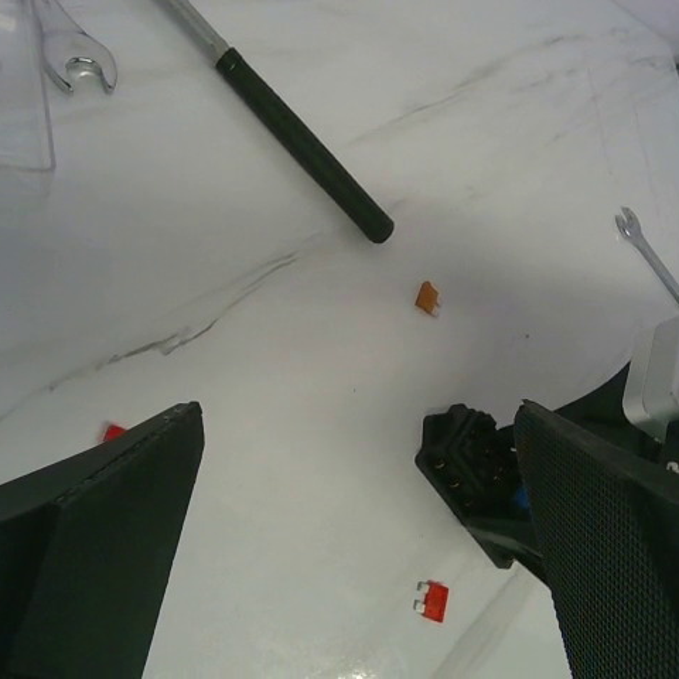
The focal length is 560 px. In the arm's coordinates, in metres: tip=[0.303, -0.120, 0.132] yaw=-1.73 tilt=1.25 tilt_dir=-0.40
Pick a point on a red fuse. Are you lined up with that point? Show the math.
Red fuse: at (434, 593)
Spot straight below the gripper: (177, 447)
Gap right in the picture ~ 0.150 m
Gap up in the picture ~ -0.071 m
Picture right, in the arm's axes = (cos(yaw), sin(yaw)) = (cos(-1.73), sin(-1.73)) = (-0.159, -0.987)
Picture up, in the arm's axes = (-sin(yaw), cos(yaw)) = (0.987, -0.159)
Move = gap right * picture right + gap up * picture up = 0.150 * (-0.159, -0.987) + (-0.071) * (0.987, -0.159) = (-0.094, -0.137) m
Goal = tip + move = (0.303, -0.120) + (-0.094, -0.137) = (0.209, -0.257) m
Length of the move = sqrt((-0.094)**2 + (-0.137)**2) = 0.166 m
Lined up (within 0.02 m)? 0.166 >= 0.02, so no
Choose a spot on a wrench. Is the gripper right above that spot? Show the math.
Wrench: at (70, 50)
Spot straight below the gripper: (177, 447)
Gap right in the picture ~ -0.070 m
Gap up in the picture ~ 0.177 m
Picture right, in the arm's axes = (cos(yaw), sin(yaw)) = (cos(-1.73), sin(-1.73)) = (-0.159, -0.987)
Picture up, in the arm's axes = (-sin(yaw), cos(yaw)) = (0.987, -0.159)
Move = gap right * picture right + gap up * picture up = -0.070 * (-0.159, -0.987) + 0.177 * (0.987, -0.159) = (0.186, 0.041) m
Goal = tip + move = (0.303, -0.120) + (0.186, 0.041) = (0.489, -0.079) m
Length of the move = sqrt(0.186**2 + 0.041**2) = 0.190 m
Lined up (within 0.02 m)? 0.190 >= 0.02, so no
